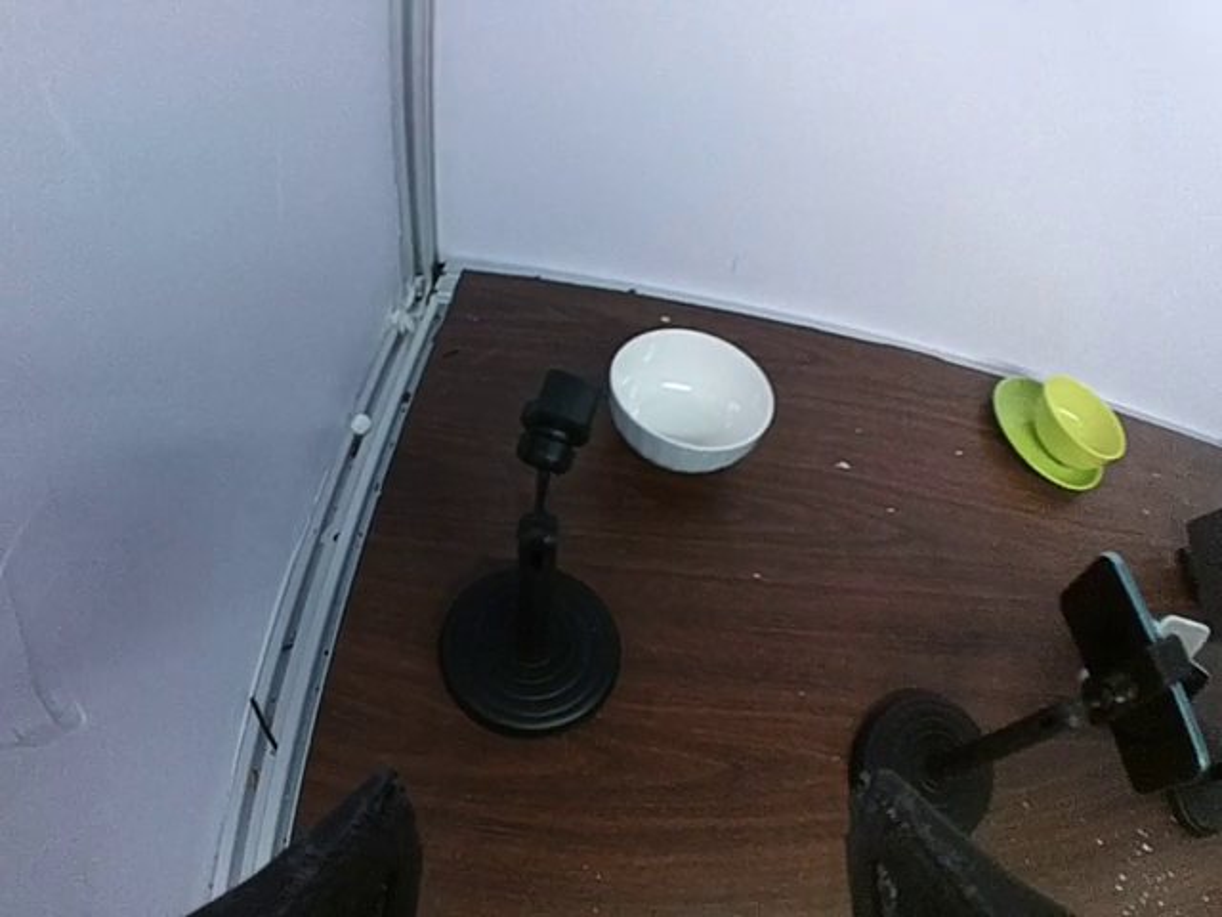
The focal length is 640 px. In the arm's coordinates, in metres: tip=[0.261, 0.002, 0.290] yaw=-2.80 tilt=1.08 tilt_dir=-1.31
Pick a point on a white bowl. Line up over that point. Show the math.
White bowl: at (694, 402)
Where the gripper would land: (558, 872)
Error right in the picture: about 0.084 m
Error up in the picture: about 0.336 m
Picture right, in the arm's axes = (cos(yaw), sin(yaw)) = (cos(-2.80), sin(-2.80)) = (-0.942, -0.335)
Picture up, in the arm's axes = (-sin(yaw), cos(yaw)) = (0.335, -0.942)
Move = error right * picture right + error up * picture up = 0.084 * (-0.942, -0.335) + 0.336 * (0.335, -0.942) = (0.033, -0.345) m
Goal = tip + move = (0.261, 0.002) + (0.033, -0.345) = (0.294, -0.343) m
Distance to move = sqrt(0.033^2 + (-0.345)^2) = 0.347 m
Lined up before moving (within 0.02 m)? 0.347 >= 0.02, so no
